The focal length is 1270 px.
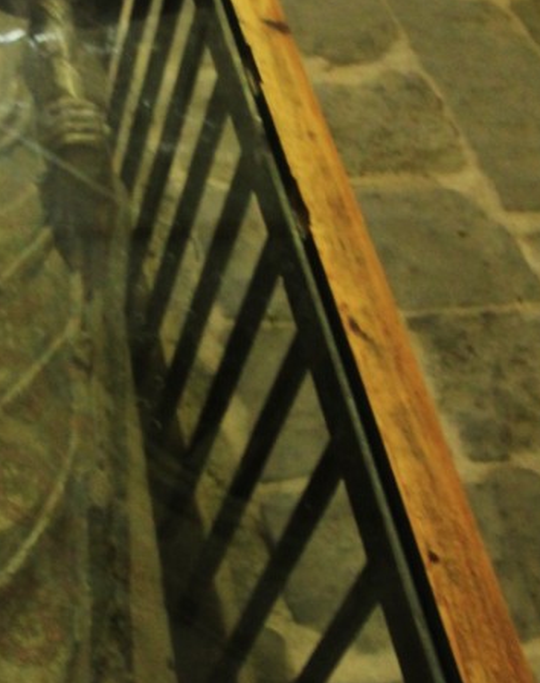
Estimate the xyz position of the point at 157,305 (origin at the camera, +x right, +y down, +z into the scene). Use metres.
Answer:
(-0.17, -0.05, 1.87)

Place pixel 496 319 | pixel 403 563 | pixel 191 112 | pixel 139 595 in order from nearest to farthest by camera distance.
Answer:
1. pixel 403 563
2. pixel 139 595
3. pixel 191 112
4. pixel 496 319

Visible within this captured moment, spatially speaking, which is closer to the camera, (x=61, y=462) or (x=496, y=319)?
(x=61, y=462)

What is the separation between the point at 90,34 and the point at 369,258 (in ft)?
2.55

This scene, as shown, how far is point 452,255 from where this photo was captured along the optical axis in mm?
2775

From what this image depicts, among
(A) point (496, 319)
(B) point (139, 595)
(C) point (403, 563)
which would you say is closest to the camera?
(C) point (403, 563)

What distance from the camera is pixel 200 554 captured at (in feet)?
5.22

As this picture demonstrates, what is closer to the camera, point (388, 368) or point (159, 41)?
point (388, 368)

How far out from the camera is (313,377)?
1.51 meters

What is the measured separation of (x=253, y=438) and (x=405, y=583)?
416mm

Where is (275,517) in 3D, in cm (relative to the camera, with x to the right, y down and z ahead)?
(1, 22, 157)

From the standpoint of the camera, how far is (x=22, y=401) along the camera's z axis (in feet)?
5.42

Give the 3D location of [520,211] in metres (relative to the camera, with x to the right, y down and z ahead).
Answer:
(0.56, -0.29, 2.92)

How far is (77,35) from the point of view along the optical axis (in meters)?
2.08

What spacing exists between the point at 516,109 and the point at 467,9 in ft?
1.29

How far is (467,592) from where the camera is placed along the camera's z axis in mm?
1247

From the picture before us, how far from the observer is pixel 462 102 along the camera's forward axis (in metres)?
3.14

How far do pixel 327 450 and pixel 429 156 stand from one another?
64.5 inches

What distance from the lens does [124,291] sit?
6.09ft

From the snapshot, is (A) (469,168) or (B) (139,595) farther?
(A) (469,168)

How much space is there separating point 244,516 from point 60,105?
2.31 ft

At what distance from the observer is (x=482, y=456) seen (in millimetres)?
2419

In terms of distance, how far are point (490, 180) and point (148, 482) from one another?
1.57 m
